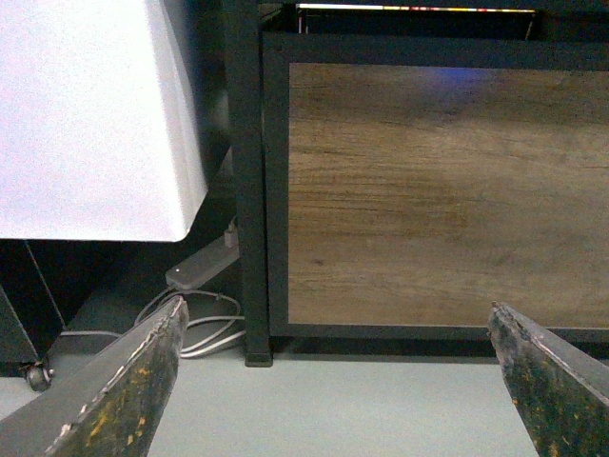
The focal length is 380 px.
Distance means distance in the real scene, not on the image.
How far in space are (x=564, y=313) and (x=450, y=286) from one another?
0.661 feet

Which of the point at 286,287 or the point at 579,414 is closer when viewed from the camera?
the point at 579,414

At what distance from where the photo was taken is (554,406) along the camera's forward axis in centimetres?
7.7

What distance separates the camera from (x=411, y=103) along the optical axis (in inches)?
17.07

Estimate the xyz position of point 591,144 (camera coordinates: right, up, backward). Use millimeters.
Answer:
(351, 108, -458)

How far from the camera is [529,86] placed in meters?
0.424

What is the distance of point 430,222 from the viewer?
20.37 inches

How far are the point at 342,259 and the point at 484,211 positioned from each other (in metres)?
0.205

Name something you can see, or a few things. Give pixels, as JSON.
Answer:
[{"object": "pale floor", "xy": [333, 409]}, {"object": "white power strip", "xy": [200, 266]}]

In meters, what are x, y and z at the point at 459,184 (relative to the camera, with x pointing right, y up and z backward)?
(0.199, 0.062, -0.485)

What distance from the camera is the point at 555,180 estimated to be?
1.580ft

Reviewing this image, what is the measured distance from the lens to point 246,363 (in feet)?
2.333

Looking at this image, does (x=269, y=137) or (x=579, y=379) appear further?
(x=269, y=137)

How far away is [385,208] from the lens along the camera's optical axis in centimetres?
50.8

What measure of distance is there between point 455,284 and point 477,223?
0.359 ft

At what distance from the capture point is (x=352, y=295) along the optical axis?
0.599m

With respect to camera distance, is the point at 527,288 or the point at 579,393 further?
the point at 527,288

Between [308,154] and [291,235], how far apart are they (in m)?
0.123
